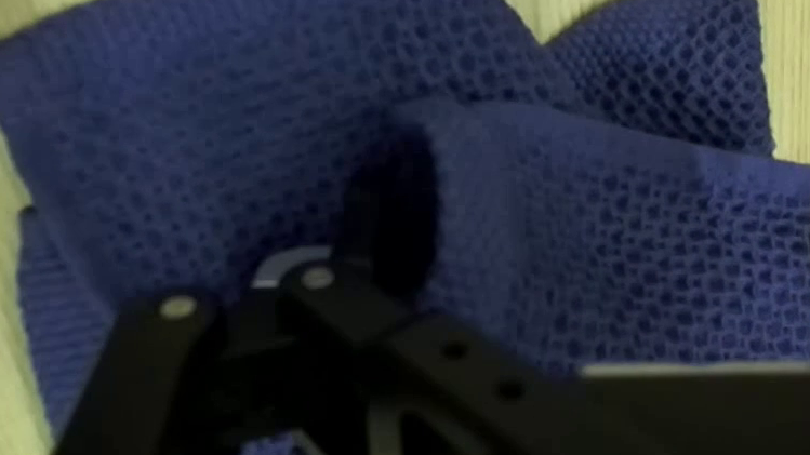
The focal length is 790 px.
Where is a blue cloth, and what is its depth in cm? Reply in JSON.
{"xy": [315, 59], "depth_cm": 15.8}
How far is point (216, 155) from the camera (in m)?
0.15
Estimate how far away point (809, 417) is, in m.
0.09
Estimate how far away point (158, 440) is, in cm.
8.6
